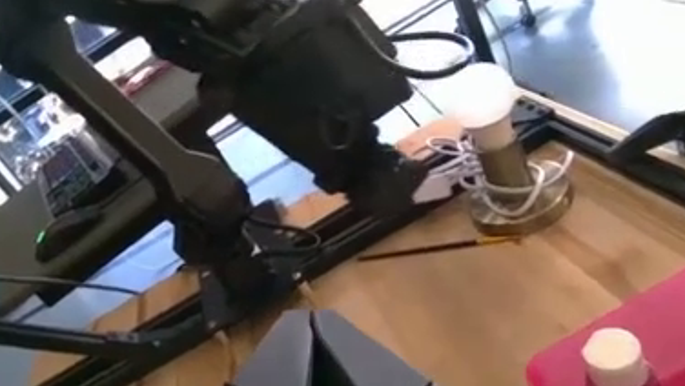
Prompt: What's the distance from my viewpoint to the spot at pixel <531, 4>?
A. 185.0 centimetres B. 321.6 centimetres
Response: B.

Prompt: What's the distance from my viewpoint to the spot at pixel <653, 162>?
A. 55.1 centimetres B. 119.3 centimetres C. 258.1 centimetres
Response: A.

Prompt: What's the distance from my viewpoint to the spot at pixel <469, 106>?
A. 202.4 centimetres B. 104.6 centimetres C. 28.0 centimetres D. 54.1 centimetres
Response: D.

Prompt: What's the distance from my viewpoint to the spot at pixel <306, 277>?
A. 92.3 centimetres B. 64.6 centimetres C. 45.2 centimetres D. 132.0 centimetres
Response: B.

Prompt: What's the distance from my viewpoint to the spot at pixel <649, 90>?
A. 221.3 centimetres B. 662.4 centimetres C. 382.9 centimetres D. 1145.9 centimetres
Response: A.

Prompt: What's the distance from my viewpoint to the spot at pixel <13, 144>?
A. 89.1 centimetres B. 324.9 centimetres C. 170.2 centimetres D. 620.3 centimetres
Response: B.

